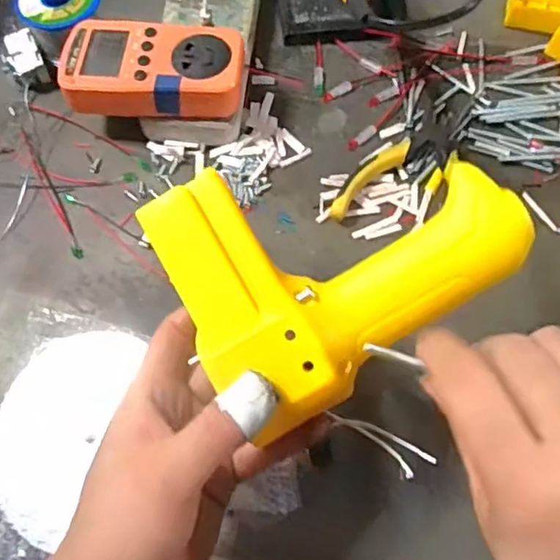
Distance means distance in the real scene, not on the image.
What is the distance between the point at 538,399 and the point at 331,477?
17.4cm

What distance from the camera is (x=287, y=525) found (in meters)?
0.346

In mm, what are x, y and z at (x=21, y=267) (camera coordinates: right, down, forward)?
(-183, -11, 400)

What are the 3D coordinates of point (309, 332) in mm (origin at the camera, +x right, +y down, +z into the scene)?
(11, 20, 253)

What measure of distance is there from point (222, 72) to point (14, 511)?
29.8 cm

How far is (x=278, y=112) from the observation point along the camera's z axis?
453 millimetres

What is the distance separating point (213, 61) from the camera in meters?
0.391

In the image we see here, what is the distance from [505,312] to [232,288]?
22.9 centimetres

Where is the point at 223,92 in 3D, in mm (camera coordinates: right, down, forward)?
(-41, -131, 387)

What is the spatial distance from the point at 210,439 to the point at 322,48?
1.191 feet

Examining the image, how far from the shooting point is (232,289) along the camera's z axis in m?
0.255

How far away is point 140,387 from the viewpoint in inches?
10.18

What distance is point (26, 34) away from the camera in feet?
1.433

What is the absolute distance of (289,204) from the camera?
1.392 feet

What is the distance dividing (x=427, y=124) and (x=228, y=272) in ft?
0.854

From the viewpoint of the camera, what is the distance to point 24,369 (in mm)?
360

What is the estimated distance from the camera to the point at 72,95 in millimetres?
386
